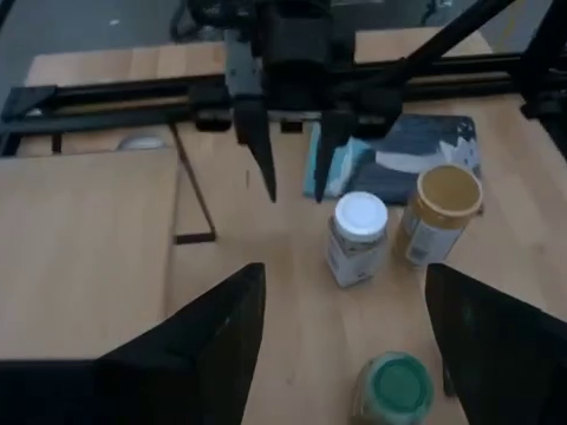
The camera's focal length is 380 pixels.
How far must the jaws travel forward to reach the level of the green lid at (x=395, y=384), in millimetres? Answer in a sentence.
For the fingertips to be even with the green lid at (x=395, y=384), the arm must advance 100 millimetres.
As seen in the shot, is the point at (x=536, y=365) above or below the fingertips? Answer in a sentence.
In the shot, the point at (x=536, y=365) is below the fingertips.
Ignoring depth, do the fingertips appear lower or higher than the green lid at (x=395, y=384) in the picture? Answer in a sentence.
In the picture, the fingertips appear higher than the green lid at (x=395, y=384).
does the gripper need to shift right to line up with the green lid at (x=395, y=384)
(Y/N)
Y
